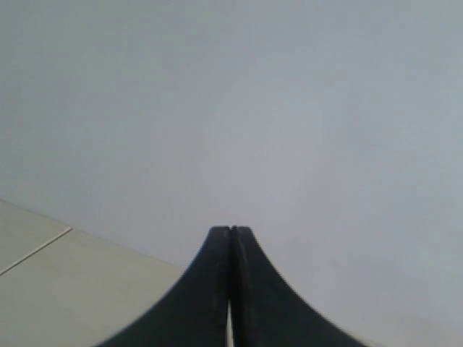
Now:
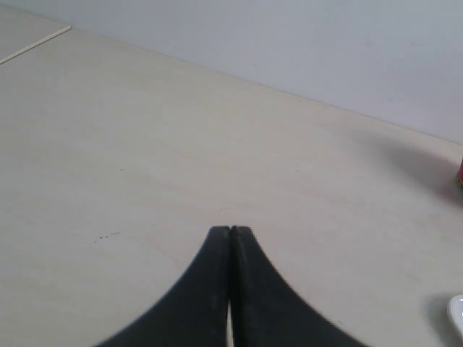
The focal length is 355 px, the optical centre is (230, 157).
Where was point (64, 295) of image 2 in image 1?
out of view
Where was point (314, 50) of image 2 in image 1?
[284, 265]
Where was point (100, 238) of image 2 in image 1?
out of view
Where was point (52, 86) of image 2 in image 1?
[36, 303]
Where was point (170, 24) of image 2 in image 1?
[157, 232]
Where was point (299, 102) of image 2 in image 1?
hidden
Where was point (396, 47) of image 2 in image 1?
[357, 269]
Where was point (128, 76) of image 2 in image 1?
[110, 287]
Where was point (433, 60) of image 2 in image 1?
[391, 283]
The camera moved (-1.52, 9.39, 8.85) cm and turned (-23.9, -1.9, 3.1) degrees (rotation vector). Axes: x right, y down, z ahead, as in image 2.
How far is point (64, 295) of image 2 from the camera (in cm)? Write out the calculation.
Match in image 1: out of view, so can't triangulate
Depth by eye ~ 26.9 cm
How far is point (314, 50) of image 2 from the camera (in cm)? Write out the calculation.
Match in image 1: (284, 265)
Lens distortion: small
With the camera's turn undone = (284, 265) rotated by (23.9, 1.9, -3.1) degrees = (296, 110)
Parallax in y = 110 - 50 = 60 px
Pixels from centre = 110 - 157 = -47 px
Depth = (focal length * move down - pixels from centre * move ahead) / parallax = (355 * 9.39 - (-47) * 8.85) / 60 = (3333.45 - (-415.95)) / 60 = 3749.4 / 60 = 62.5 cm
